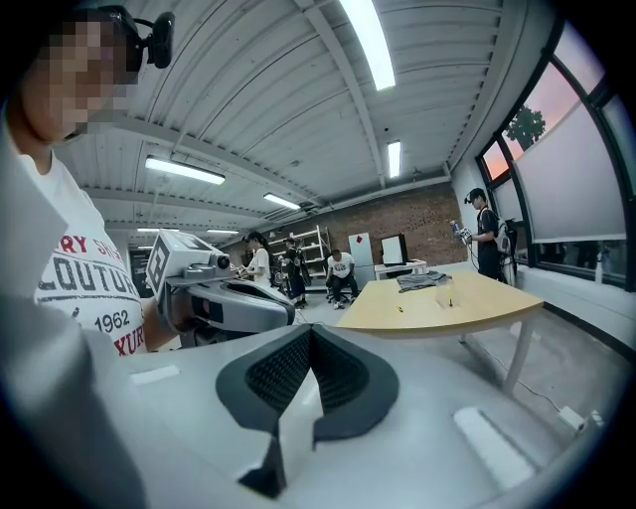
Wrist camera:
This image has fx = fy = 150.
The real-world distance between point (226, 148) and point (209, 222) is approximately 12.3 ft.
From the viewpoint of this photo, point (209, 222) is 15.2 ft away.
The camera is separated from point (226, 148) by 5.9 ft.
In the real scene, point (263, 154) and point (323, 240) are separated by 10.2 ft, point to point.
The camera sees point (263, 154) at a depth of 7.1 ft.
